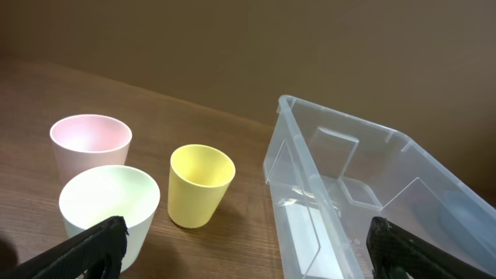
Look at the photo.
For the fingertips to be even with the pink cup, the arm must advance 206 millimeters.
